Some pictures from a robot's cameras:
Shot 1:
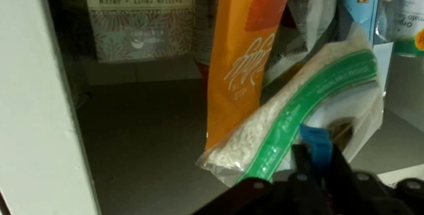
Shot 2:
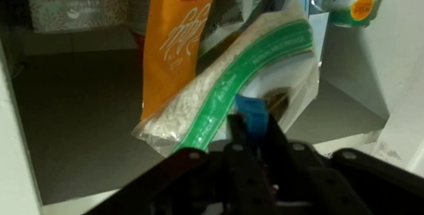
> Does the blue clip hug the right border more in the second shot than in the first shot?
No
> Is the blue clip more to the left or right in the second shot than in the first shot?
Left
